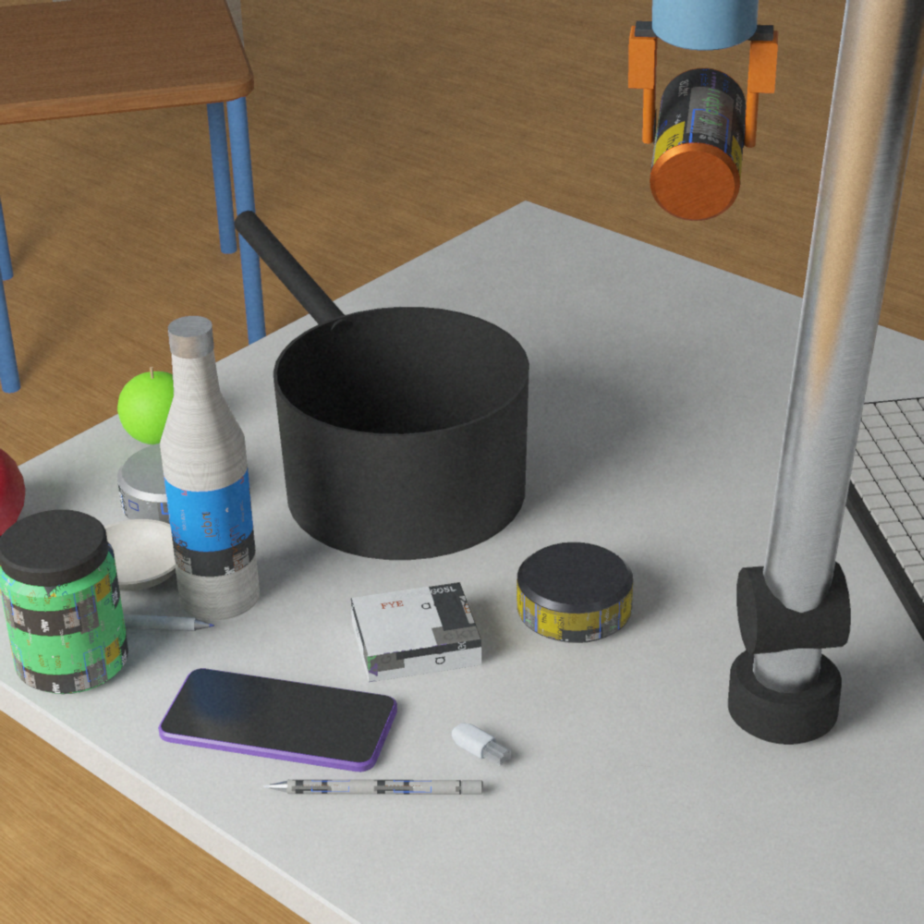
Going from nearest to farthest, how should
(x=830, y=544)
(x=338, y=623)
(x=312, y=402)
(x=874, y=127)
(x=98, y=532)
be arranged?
(x=874, y=127), (x=830, y=544), (x=98, y=532), (x=338, y=623), (x=312, y=402)

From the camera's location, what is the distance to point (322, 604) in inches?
55.22

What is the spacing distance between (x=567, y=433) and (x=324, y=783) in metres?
0.472

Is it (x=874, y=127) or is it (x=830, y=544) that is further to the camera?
(x=830, y=544)

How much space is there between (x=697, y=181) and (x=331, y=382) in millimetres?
364

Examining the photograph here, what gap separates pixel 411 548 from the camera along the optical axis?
56.75 inches

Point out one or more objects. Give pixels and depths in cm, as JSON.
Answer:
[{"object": "pot", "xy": [396, 395], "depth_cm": 158.9}, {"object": "box", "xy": [416, 631], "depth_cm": 133.3}]

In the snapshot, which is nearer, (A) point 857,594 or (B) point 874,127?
(B) point 874,127

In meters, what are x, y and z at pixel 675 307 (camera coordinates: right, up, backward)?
(0.202, 0.146, -1.780)

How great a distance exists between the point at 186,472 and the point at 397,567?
202 mm

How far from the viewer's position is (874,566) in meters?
1.430

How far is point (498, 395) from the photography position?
154.6 cm

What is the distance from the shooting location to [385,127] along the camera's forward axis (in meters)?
3.687

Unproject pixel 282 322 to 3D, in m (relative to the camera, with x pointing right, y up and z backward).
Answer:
(-0.289, 0.224, -3.029)

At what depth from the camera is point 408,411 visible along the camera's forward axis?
159.8 centimetres

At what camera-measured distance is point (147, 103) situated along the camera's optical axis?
265.9 centimetres

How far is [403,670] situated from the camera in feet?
4.351

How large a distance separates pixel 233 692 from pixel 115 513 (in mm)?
263
